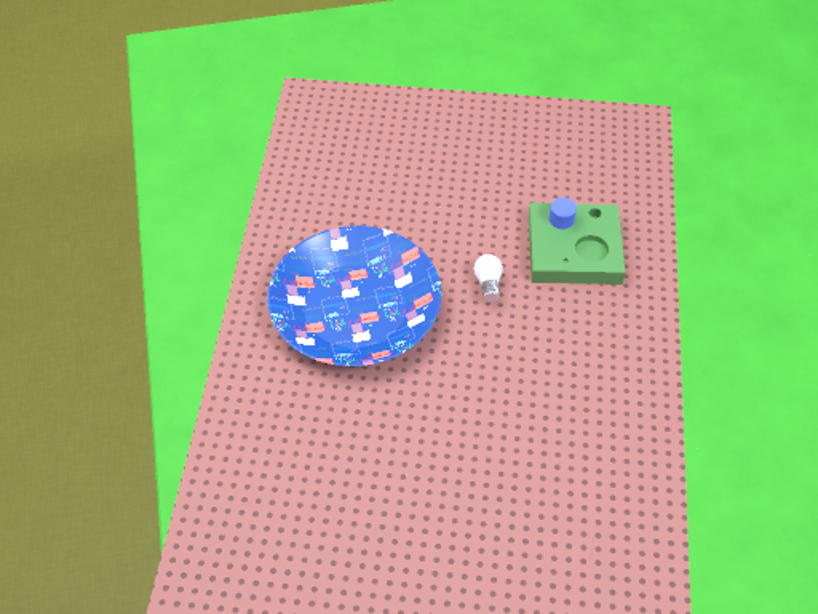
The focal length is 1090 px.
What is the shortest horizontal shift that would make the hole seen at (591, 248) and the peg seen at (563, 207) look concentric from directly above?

Around 4.6 cm.

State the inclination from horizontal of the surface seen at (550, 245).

Around 0°.

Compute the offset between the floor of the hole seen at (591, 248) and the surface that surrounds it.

Around 0.8 cm.

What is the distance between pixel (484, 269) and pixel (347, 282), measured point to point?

Around 13.6 cm.

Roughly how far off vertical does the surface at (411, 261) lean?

Around 57°.

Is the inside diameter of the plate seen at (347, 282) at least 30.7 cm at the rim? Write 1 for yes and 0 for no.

0

